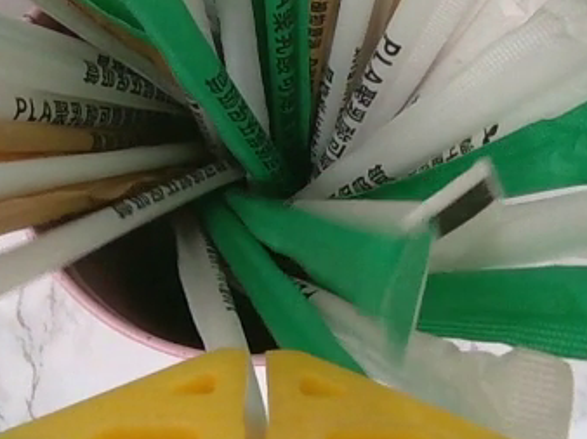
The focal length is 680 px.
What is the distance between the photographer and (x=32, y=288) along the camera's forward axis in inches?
11.62

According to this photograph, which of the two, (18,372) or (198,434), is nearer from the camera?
(198,434)

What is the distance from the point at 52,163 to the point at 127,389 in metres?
0.06

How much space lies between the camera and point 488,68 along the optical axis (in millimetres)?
109

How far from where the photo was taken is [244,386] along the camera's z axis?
0.265 ft

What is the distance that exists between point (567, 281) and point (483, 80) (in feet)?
0.13

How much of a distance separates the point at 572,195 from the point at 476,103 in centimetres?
2.8

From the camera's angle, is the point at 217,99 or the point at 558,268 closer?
the point at 558,268

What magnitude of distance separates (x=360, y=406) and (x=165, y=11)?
60 millimetres

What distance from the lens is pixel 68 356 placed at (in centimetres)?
29.1

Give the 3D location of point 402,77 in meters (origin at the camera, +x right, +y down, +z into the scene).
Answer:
(0.019, -0.025, 0.121)

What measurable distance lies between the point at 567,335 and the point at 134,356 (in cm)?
23.6

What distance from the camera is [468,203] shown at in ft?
0.33

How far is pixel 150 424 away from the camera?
0.07 m

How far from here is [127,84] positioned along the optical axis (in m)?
0.15

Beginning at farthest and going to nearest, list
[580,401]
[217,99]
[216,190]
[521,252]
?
[580,401] → [216,190] → [217,99] → [521,252]

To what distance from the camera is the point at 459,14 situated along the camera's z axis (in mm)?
110

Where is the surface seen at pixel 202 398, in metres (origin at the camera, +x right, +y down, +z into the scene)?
(-0.010, 0.020, 0.077)

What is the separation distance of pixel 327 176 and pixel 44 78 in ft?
0.19

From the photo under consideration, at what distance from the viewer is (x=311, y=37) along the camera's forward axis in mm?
126

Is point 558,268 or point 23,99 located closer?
point 558,268

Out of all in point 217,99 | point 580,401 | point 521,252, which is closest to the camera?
point 521,252

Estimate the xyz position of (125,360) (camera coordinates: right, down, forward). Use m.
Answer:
(-0.072, 0.060, 0.291)
